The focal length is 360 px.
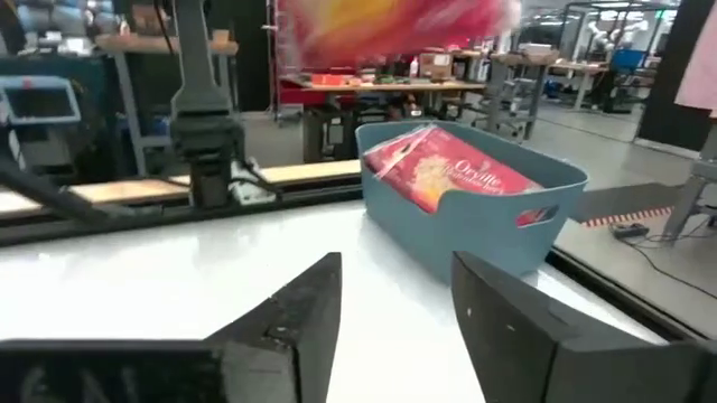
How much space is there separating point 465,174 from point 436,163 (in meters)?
0.036

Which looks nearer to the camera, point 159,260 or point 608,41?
point 159,260

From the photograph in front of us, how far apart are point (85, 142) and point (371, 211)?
2.315 m

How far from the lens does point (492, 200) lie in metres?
0.320

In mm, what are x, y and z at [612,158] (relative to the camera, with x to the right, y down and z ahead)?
(2667, -472, 3801)

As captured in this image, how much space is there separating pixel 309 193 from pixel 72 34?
231.5 centimetres

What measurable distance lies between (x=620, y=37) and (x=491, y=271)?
6.362 metres

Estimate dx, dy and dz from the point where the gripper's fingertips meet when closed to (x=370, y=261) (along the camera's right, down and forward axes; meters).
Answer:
(0.001, 0.048, 0.309)

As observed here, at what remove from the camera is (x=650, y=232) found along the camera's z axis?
8.179 feet

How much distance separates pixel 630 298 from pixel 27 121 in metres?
2.569

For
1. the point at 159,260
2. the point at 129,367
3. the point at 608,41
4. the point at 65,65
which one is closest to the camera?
the point at 129,367

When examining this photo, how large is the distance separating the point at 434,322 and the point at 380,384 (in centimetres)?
8.5

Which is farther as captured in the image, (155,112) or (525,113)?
(525,113)

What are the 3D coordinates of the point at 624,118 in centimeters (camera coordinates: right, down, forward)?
(383.9, -123.3, 521.1)

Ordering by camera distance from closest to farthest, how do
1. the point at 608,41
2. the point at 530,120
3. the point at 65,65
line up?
the point at 65,65 → the point at 530,120 → the point at 608,41

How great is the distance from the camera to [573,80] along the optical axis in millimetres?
5456

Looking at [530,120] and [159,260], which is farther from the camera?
[530,120]

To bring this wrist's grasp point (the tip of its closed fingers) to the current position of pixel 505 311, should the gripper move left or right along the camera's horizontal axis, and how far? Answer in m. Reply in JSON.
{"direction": "right", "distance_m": 0.019}

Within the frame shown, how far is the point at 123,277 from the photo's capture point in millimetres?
368

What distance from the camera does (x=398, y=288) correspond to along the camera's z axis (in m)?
0.378

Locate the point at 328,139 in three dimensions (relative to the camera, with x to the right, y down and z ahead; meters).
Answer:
(-0.235, -0.484, 2.759)

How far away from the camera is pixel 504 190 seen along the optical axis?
1.245 feet

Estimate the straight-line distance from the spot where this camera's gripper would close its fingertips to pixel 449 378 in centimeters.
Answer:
21.7

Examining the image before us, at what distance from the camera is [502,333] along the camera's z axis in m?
0.075

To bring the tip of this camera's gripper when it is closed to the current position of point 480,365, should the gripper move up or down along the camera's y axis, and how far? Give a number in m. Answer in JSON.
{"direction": "down", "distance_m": 0.020}

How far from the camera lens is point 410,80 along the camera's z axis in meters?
3.222

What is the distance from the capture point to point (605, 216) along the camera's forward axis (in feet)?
8.516
